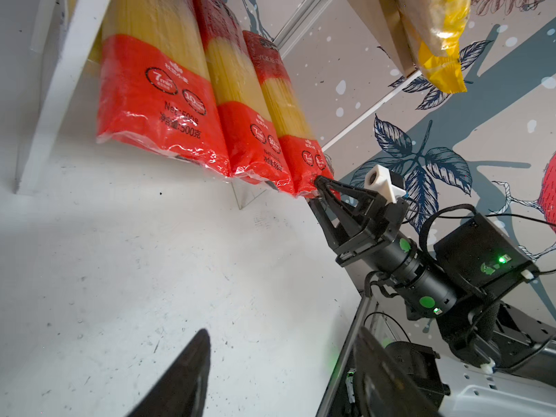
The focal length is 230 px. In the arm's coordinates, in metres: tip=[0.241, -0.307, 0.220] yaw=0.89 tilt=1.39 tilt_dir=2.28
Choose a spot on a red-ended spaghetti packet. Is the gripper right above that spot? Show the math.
Red-ended spaghetti packet: at (158, 110)
Going straight down, the gripper lands at: (98, 416)
Offset right in the image ≈ -0.084 m, after correcting for the viewing angle (in raw pixels, the point is right of the landing spot)
Offset up in the image ≈ 0.108 m
Image right, in the arm's axes = (cos(yaw), sin(yaw)) = (cos(0.89), sin(0.89)) = (0.629, 0.777)
Image up, in the arm's axes = (-sin(yaw), cos(yaw)) = (-0.777, 0.629)
Move = offset right × image right + offset up × image up = -0.084 × (0.629, 0.777) + 0.108 × (-0.777, 0.629) = (-0.137, 0.003) m
New position = tip + move = (0.241, -0.307) + (-0.137, 0.003) = (0.104, -0.304) m
Distance to move = √((-0.137)² + 0.003²) = 0.137 m
Lined up (within 0.02 m)? 0.137 ≥ 0.02, so no
